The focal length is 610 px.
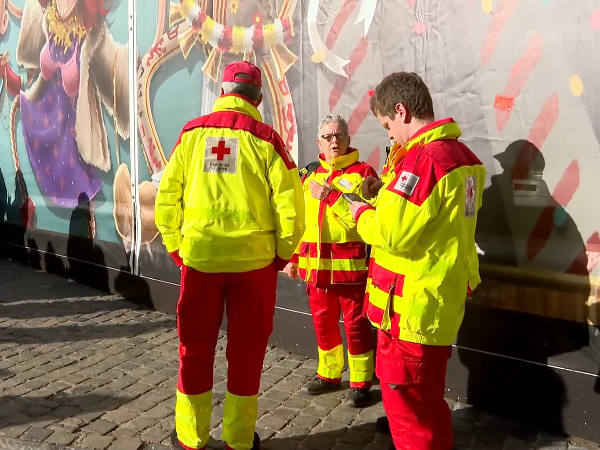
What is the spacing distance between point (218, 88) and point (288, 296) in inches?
79.1

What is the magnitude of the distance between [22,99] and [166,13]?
3.42 m

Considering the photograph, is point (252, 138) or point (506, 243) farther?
point (506, 243)

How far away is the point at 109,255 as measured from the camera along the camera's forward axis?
22.9 feet

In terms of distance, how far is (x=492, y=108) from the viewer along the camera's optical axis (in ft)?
12.9

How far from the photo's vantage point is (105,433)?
12.0 ft

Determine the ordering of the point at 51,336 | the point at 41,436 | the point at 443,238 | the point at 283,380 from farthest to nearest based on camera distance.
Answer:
1. the point at 51,336
2. the point at 283,380
3. the point at 41,436
4. the point at 443,238

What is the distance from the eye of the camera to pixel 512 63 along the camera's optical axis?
3.82m

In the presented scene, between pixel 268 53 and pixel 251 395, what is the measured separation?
3.05 metres

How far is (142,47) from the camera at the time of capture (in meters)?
6.32

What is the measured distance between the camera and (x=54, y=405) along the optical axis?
406 cm

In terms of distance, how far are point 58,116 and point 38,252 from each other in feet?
6.62

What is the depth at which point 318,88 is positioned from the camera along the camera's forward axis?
4878 millimetres

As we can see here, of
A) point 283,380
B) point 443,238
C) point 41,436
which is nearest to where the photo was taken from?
point 443,238

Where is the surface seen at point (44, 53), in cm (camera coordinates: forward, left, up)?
(775, 329, 220)

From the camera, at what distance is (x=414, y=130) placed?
9.85 feet

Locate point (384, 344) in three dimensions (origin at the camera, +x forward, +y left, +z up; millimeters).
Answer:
(2947, -400, -569)

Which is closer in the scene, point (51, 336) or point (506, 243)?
point (506, 243)

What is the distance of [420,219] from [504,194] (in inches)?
57.9

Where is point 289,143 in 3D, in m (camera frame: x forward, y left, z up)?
(5.15, 0.09, 0.68)

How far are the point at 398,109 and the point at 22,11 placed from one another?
7.00 metres

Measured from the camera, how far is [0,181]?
30.1 feet

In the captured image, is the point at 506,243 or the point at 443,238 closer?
the point at 443,238
